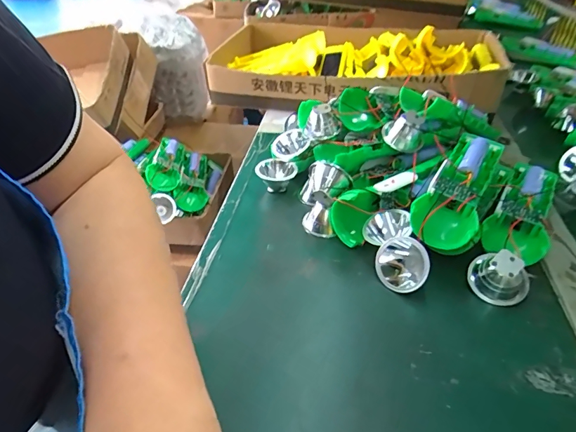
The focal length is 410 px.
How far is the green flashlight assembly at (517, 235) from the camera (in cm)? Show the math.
Edge pixels: (546, 170), (484, 302)
Real size ≈ 12.7 cm
Size in the image = sqrt((546 - 484)^2 + (302 - 170)^2) = 146 px
Distance from the camera = focal length * real size / size in the image = 410 * 12.7 / 146 = 35.7 cm
